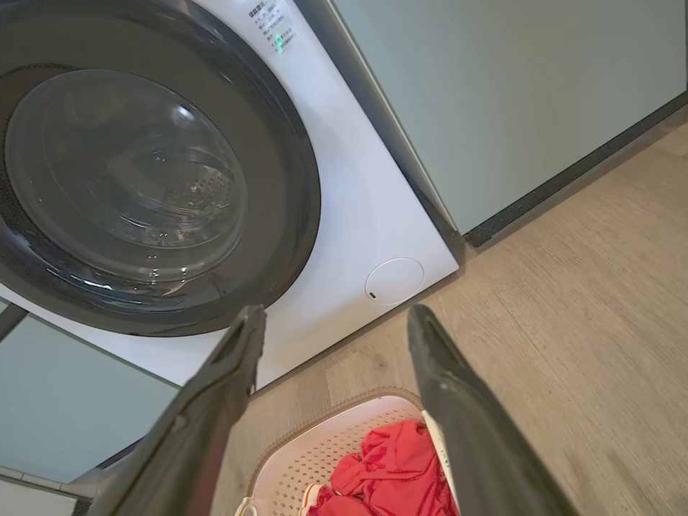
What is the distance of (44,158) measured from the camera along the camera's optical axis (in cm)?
42.1

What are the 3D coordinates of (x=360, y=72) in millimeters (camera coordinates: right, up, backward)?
(21, 240, -451)

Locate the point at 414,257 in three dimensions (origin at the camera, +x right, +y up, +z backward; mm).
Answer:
(124, 0, -633)

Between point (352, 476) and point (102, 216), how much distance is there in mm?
512

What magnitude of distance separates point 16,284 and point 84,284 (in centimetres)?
8.5

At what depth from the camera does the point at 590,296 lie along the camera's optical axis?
53.6cm

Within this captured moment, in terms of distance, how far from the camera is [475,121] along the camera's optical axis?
0.52m

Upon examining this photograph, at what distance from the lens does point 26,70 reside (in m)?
0.34

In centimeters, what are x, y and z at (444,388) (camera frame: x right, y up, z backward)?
(2.1, -2.8, -7.6)

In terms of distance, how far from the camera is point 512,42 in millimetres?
471

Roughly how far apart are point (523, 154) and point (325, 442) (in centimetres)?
54.2

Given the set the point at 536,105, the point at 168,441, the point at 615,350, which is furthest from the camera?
the point at 536,105

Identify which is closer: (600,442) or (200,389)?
(200,389)

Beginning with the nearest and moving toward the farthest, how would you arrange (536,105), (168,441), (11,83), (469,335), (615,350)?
(168,441) → (11,83) → (615,350) → (536,105) → (469,335)

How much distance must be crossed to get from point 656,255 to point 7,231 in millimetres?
914

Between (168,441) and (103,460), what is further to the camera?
(103,460)

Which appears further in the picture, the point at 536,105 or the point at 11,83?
the point at 536,105

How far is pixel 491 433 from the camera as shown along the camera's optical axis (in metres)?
0.07

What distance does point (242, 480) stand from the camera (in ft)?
2.26

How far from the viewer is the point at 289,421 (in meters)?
0.71

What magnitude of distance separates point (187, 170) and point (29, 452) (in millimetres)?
869

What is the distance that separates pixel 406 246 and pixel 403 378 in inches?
9.29

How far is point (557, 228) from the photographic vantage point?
644mm
